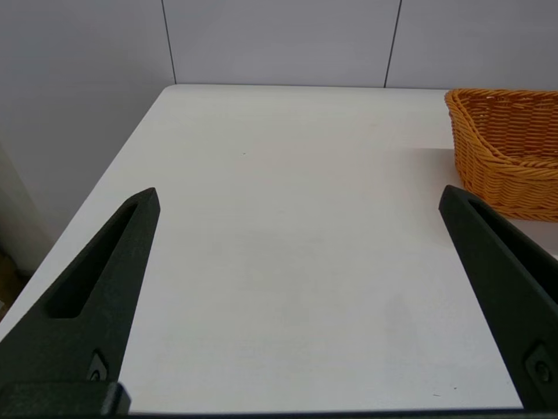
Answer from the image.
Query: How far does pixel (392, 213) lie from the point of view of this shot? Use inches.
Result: about 17.4 in
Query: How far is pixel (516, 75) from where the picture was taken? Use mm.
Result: about 689 mm
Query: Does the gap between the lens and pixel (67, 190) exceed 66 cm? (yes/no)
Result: yes
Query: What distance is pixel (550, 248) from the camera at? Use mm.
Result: about 388 mm
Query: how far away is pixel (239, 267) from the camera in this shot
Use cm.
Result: about 36.8 cm
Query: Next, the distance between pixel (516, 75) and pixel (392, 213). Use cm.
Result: about 46.5 cm
